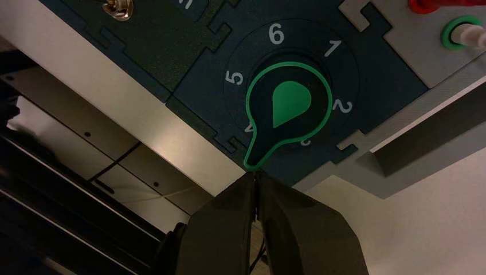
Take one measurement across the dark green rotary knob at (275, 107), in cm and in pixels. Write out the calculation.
Actual size ≈ 3.9 cm
Endpoints: (256, 74), (296, 141)
Size in pixels = √((296 - 256)² + (141 - 74)²) = 78 px
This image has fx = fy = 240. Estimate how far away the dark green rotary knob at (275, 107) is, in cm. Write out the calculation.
Distance from the camera = focal length · actual size / size in pixels = 240 · 3.9 / 78 = 12.0 cm
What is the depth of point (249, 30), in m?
0.124
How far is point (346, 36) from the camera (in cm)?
11.7
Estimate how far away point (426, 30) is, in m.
0.109
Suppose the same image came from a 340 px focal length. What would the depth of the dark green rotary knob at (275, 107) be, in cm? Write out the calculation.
Distance from the camera = focal length · actual size / size in pixels = 340 · 3.9 / 78 = 17.0 cm
